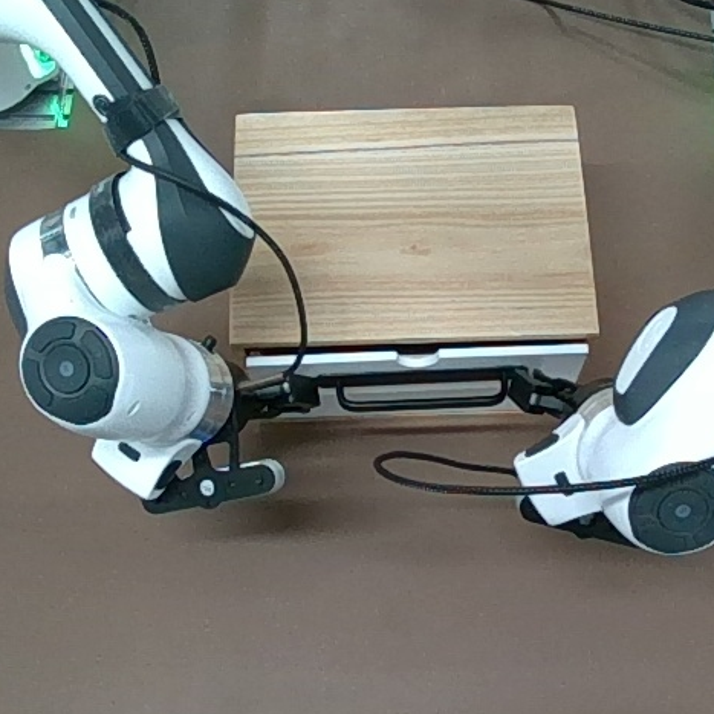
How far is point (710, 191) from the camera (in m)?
1.235
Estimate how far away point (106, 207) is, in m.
0.678
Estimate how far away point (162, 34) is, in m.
1.313
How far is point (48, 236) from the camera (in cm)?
68.7
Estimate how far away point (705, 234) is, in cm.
121.3
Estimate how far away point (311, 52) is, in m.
1.290
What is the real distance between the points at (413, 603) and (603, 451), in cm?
41.4
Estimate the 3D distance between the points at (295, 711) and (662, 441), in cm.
54.4
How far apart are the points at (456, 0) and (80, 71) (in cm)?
81.0
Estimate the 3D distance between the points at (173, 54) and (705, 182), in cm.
70.4
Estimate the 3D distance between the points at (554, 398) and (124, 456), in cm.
37.1
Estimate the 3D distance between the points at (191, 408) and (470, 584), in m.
0.436
